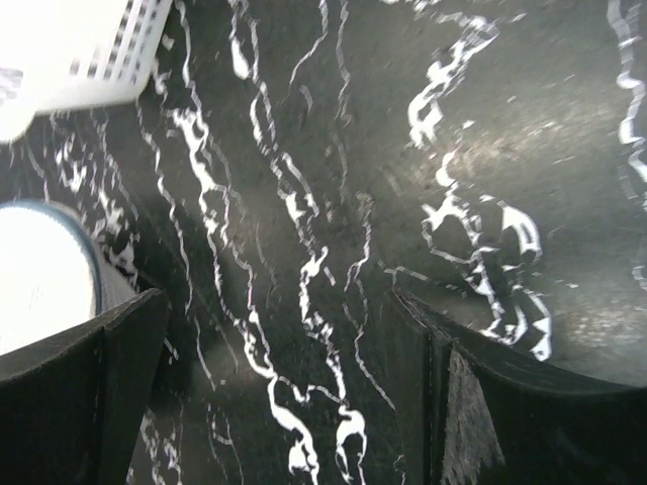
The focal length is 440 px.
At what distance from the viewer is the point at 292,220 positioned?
27.1 centimetres

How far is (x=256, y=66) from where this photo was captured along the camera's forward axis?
10.70 inches

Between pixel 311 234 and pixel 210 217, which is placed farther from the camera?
pixel 210 217

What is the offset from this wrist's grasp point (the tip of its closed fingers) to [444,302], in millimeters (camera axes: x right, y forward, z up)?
(82, 89, -13)

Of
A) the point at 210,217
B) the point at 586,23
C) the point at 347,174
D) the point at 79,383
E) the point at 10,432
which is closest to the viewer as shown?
the point at 10,432

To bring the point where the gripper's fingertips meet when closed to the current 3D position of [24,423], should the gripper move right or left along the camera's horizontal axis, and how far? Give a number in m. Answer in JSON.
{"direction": "left", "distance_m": 0.029}

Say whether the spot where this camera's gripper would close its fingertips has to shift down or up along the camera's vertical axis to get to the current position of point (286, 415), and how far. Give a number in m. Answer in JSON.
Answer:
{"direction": "down", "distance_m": 0.095}

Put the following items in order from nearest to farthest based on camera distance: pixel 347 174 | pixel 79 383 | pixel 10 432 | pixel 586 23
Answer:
pixel 10 432, pixel 79 383, pixel 586 23, pixel 347 174

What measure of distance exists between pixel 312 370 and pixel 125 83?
0.22 m

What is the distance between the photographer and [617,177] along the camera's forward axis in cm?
20.2

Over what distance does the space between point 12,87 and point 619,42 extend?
327 millimetres

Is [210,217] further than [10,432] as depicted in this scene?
Yes

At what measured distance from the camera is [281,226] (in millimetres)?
274

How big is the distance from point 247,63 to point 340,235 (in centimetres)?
12.5

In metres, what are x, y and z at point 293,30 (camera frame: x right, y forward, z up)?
(-0.018, 0.259, 0.126)

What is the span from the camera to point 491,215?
224 millimetres

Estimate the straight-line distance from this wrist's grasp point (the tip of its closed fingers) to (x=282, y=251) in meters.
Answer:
0.13

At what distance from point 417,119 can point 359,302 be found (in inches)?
4.19

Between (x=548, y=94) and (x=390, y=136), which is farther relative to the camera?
(x=390, y=136)

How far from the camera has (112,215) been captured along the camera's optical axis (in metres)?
0.34

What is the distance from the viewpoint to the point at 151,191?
12.49 inches

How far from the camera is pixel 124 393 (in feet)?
0.35

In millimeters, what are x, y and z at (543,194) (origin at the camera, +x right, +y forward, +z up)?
(104, 214, 23)

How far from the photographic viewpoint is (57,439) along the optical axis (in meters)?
0.07

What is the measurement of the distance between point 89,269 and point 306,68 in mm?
178

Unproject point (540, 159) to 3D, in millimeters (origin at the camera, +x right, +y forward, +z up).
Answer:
(102, 213, 40)

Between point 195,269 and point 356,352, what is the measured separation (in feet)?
0.42
